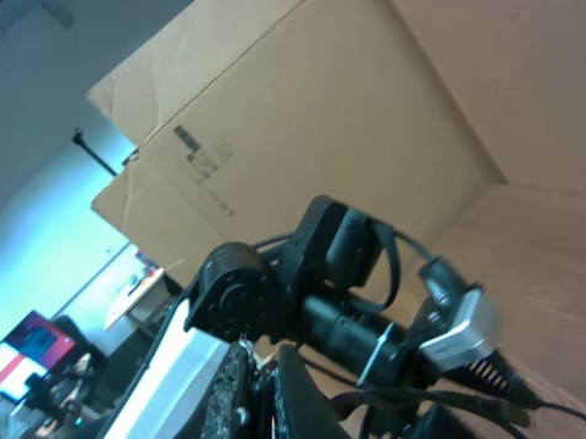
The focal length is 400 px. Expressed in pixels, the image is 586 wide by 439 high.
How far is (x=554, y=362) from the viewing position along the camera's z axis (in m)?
0.640

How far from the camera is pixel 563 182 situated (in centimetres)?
83.9

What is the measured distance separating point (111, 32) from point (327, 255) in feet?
11.731

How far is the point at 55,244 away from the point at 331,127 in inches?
123.16

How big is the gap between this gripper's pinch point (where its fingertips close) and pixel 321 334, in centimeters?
23.1

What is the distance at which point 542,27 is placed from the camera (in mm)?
623

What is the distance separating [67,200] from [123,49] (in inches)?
53.17

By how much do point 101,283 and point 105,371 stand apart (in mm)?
757

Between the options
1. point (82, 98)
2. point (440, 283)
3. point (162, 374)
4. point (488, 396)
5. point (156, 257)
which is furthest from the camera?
point (82, 98)

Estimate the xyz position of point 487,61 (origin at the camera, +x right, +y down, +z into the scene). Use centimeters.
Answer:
(36.4, -29.7, 75.5)

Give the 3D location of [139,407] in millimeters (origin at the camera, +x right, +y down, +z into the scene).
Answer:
(-121, 148, 304)

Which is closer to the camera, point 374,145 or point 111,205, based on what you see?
point 111,205

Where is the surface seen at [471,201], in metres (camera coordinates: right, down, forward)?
(0.479, -0.048, 1.086)

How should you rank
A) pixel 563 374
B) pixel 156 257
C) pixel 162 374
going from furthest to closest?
pixel 156 257
pixel 563 374
pixel 162 374

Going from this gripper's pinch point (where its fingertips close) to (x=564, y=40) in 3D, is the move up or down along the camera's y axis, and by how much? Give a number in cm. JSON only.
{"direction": "up", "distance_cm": 30.5}

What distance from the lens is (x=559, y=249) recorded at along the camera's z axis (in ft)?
2.590

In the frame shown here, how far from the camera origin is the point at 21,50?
2.972 metres

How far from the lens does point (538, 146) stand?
0.820 meters

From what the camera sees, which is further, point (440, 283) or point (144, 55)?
point (144, 55)

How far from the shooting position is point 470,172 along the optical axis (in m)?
1.086

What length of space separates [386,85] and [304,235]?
771 mm

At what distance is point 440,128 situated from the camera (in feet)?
3.444

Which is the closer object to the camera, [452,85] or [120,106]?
[120,106]

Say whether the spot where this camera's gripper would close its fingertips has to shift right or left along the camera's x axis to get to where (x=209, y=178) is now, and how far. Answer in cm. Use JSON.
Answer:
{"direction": "left", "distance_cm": 18.5}

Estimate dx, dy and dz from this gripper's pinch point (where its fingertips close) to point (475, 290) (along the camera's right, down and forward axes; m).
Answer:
(0.126, 0.013, 0.174)

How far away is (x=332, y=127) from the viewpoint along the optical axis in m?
0.959

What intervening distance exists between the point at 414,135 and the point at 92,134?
9.828ft
